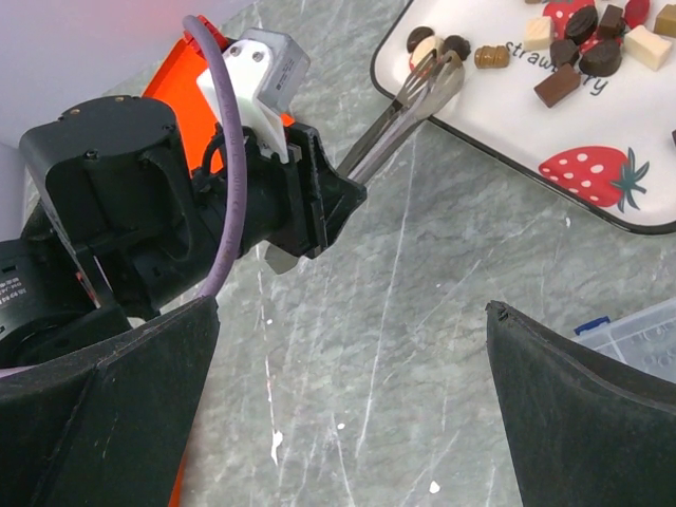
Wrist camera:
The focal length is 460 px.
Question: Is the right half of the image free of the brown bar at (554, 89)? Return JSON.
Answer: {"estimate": "no"}

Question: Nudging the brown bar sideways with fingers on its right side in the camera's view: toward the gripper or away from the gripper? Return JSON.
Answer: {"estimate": "toward the gripper"}

